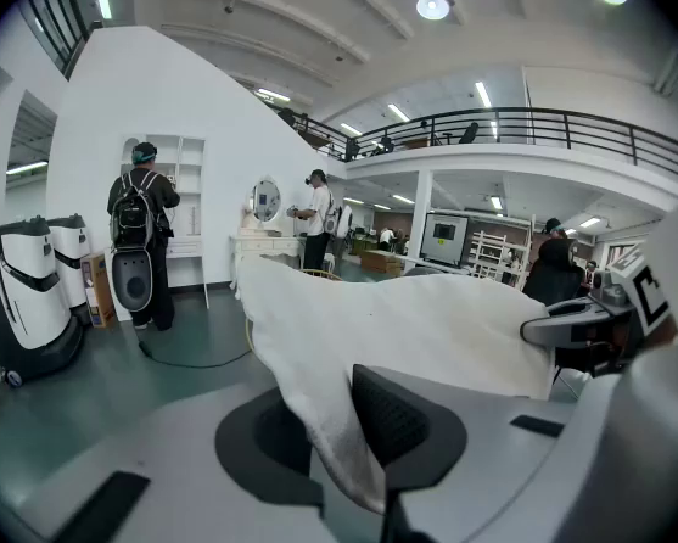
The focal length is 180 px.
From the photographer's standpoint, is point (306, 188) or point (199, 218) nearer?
point (199, 218)

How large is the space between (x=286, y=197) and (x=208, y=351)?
2.26m

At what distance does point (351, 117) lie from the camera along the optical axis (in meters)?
5.82

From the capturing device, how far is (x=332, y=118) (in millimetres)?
5712

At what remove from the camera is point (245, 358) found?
1.20 meters

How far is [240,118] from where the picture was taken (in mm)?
1827

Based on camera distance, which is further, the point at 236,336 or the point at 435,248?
the point at 435,248

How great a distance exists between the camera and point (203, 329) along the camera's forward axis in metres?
1.40

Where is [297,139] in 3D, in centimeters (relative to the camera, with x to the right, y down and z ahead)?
(-62.1, -203.5, 245.0)

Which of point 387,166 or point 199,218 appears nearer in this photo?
point 199,218

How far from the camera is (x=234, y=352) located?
48.18 inches

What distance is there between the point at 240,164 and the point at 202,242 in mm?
1194

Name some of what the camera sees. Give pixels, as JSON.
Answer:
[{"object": "cushion", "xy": [405, 325]}]

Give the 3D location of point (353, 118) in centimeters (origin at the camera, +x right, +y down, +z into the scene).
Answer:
(59.1, -585.2, 590.3)

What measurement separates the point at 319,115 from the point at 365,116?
67.04 inches

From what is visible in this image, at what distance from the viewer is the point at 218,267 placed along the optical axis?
219.9 centimetres

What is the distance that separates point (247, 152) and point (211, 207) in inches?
34.37

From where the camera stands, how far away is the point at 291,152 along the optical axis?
245.7 cm
